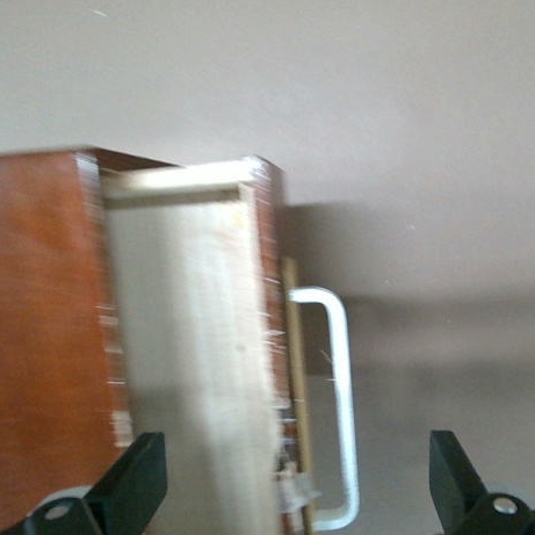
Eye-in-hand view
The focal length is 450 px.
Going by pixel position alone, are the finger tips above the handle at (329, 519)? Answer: yes
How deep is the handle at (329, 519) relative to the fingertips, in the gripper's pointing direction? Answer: 13.4 centimeters
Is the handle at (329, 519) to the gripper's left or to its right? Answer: right
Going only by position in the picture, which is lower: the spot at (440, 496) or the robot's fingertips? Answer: the spot at (440, 496)
